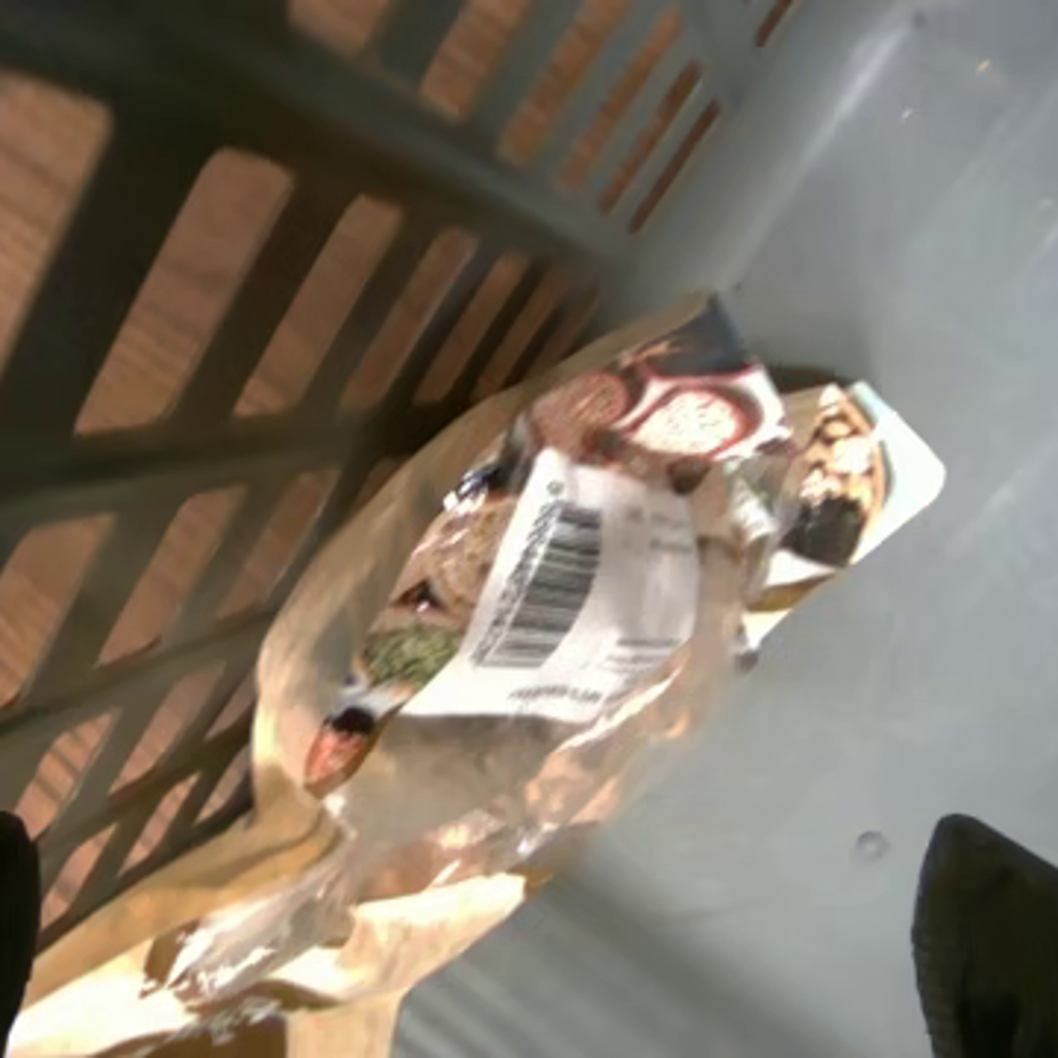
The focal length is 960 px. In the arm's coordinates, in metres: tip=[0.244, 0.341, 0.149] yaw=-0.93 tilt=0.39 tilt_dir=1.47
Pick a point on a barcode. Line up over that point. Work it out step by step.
Barcode: at (559, 583)
Spot straight below the gripper: (550, 700)
Error right in the picture ~ 0.003 m
Error up in the picture ~ 0.020 m
Picture right, in the arm's axes = (cos(yaw), sin(yaw)) = (cos(-0.93), sin(-0.93)) = (0.598, -0.802)
Picture up, in the arm's axes = (-sin(yaw), cos(yaw)) = (0.802, 0.598)
Move = error right * picture right + error up * picture up = 0.003 * (0.598, -0.802) + 0.020 * (0.802, 0.598) = (0.018, 0.010) m
Target = tip + move = (0.244, 0.341) + (0.018, 0.010) = (0.262, 0.351) m
Distance to move = sqrt(0.018**2 + 0.010**2) = 0.021 m
Lined up before moving (within 0.02 m)? 0.021 >= 0.02, so no
